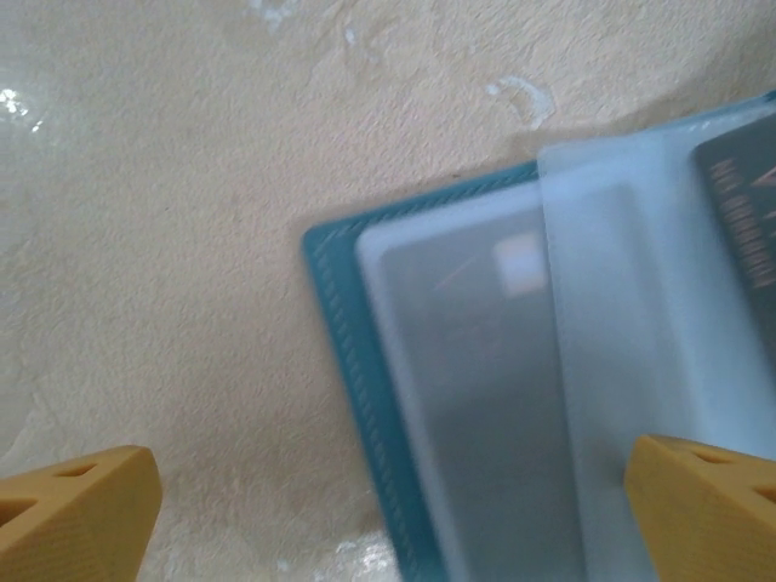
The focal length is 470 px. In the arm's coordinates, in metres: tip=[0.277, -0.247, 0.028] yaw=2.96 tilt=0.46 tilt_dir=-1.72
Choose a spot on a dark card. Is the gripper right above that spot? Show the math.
Dark card: pixel (742, 206)
Spot straight below the gripper: (387, 443)
Offset right in the picture: about 0.069 m
Offset up in the picture: about 0.050 m
Picture right, in the arm's axes = (cos(yaw), sin(yaw)) = (cos(2.96), sin(2.96)) = (-0.984, 0.181)
Picture up, in the arm's axes = (-sin(yaw), cos(yaw)) = (-0.181, -0.984)
Move = offset right * picture right + offset up * picture up = 0.069 * (-0.984, 0.181) + 0.050 * (-0.181, -0.984) = (-0.077, -0.037) m
Goal = tip + move = (0.277, -0.247) + (-0.077, -0.037) = (0.200, -0.284) m
Length of the move = sqrt((-0.077)^2 + (-0.037)^2) = 0.085 m
Lined up (within 0.02 m)? 0.085 >= 0.02, so no
